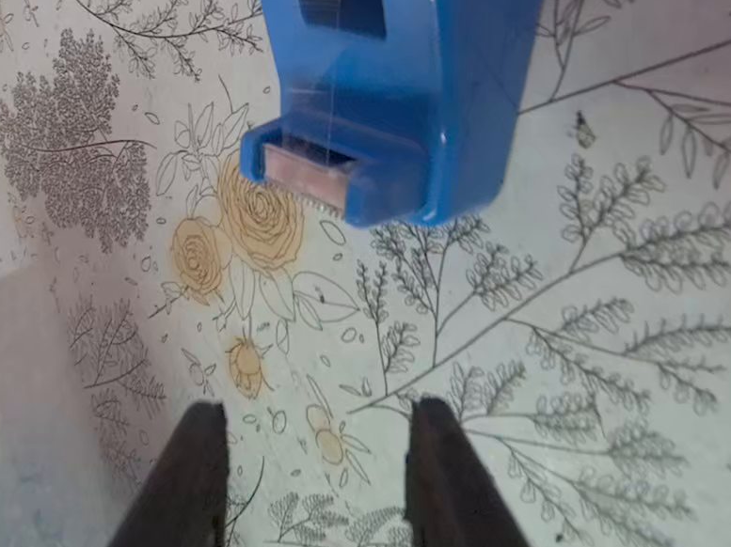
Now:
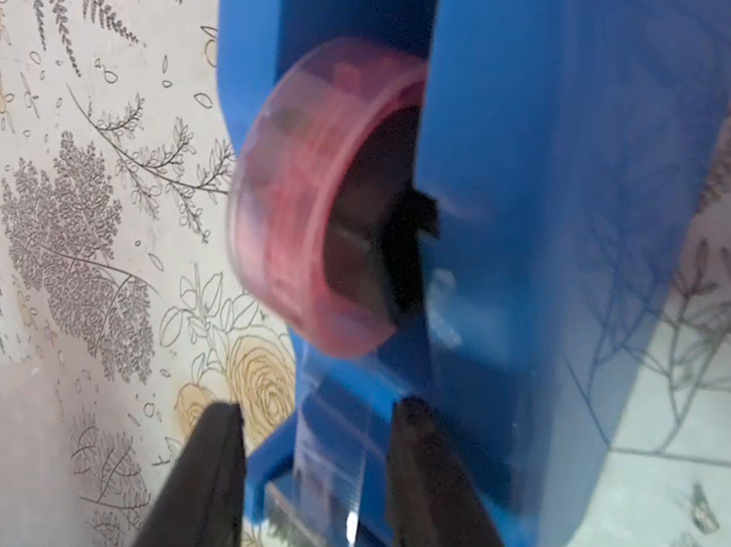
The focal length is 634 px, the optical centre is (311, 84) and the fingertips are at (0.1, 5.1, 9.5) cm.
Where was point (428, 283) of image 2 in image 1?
out of view
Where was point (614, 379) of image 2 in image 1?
[518, 56]
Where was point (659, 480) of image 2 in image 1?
[553, 122]
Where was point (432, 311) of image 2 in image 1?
out of view
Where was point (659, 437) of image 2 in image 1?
[551, 87]
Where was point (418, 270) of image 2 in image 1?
out of view
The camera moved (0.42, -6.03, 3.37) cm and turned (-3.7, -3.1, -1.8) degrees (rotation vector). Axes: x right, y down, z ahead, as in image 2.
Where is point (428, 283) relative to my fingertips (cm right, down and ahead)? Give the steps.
In image 1: out of view, so can't triangulate
Depth by eye ≈ 7.5 cm
Right of the camera ≈ 1.4 cm
Down from the camera ≈ 2.2 cm
Offset = (right, down, depth) - fingertips = (1.4, 2.2, 7.5) - (0.1, 5.1, 9.5) = (1.3, -2.9, -2.0) cm
Between the fingers? no
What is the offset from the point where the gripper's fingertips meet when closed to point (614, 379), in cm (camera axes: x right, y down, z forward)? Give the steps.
In image 1: (518, 56)
Lens distortion: small
Without the rotation = (518, 56) rotated by (3.7, 3.1, 1.8) degrees = (559, 21)
Disparity in y = 21 - 379 = -358 px
Pixels from centre = 21 - 84 = -63 px
Depth = (focal length × move down - pixels from centre × move ahead) / disparity = (634 × (-6.03) - (-63) × 3.37) / (-358) = (-3823.02 - (-212.31)) / (-358) = -3610.71 / (-358) = 10.1 cm
Right of the camera ≈ 4.8 cm
Down from the camera ≈ 4.4 cm
Offset = (right, down, depth) - fingertips = (4.8, 4.4, 10.1) - (0.1, 5.1, 9.5) = (4.7, -0.7, 0.6) cm
Between the fingers? maybe
